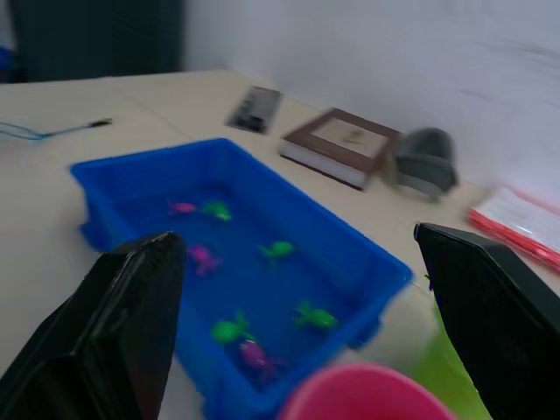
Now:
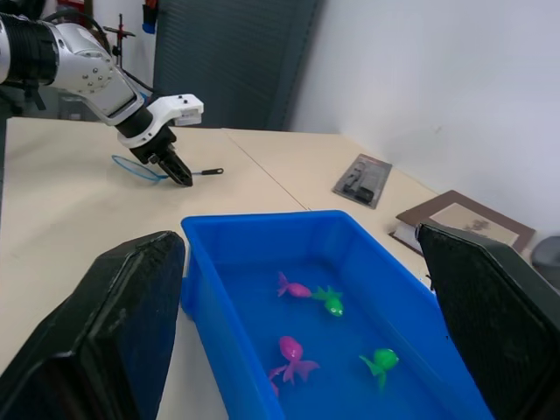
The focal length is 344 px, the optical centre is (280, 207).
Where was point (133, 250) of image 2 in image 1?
on the gripper
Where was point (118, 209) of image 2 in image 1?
out of view
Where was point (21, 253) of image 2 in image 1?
out of view
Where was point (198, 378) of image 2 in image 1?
hidden
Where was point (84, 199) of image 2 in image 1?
out of view
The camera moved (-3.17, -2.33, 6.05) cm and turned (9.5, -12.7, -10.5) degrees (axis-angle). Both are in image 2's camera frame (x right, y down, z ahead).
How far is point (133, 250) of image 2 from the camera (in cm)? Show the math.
Same point in image 1: it moves with the camera, so can't triangulate
Depth ≈ 7.6 cm
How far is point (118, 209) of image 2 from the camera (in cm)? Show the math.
Same point in image 1: out of view, so can't triangulate
Depth ≈ 41.6 cm
